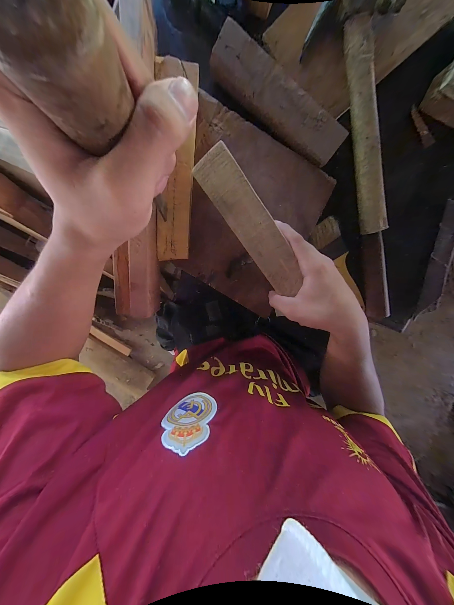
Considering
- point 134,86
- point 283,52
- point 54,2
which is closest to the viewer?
point 54,2

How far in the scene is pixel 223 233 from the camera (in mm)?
293

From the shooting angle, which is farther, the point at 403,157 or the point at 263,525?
the point at 403,157

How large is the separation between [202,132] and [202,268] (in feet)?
0.593

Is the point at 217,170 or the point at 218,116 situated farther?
the point at 218,116

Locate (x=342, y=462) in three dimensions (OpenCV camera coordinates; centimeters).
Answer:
(10.9, 15.1, 18.5)

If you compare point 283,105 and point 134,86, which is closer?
point 134,86

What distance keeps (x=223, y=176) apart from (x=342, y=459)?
31.8 centimetres

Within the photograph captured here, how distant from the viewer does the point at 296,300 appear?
244 mm

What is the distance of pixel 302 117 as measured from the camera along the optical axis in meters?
0.251

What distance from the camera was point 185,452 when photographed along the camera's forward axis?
0.554 ft

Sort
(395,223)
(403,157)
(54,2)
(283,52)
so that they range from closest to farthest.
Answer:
1. (54,2)
2. (283,52)
3. (403,157)
4. (395,223)

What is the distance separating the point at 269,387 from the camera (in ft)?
0.917

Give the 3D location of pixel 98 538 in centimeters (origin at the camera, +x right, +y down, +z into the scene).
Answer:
(-8.2, 15.0, 12.5)

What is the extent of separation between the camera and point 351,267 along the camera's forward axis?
346mm

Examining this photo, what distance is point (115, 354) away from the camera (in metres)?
1.013

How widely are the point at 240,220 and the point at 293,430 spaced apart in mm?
243

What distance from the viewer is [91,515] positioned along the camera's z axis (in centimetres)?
13.6

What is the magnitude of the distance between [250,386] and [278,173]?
0.303 metres

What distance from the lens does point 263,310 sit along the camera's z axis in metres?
0.311

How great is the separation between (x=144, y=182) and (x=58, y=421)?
22.1cm

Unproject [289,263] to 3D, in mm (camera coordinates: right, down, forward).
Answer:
(80, -49, 250)

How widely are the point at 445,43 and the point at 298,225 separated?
12.48 inches
